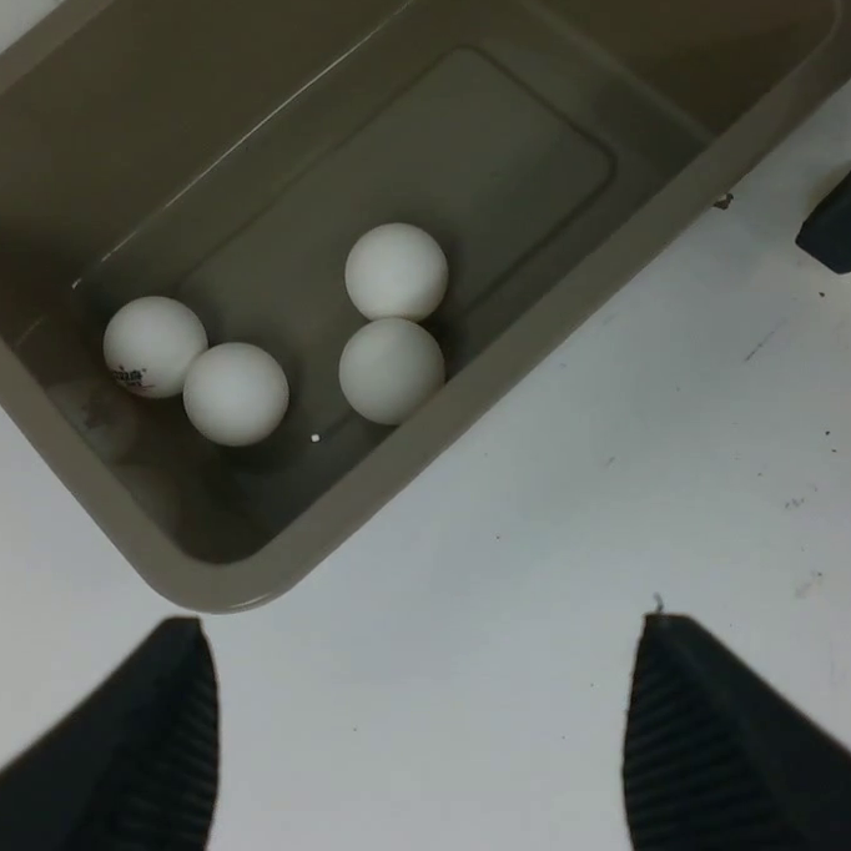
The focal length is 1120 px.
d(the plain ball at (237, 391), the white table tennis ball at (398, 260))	78 millimetres
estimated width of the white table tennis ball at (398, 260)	39 millimetres
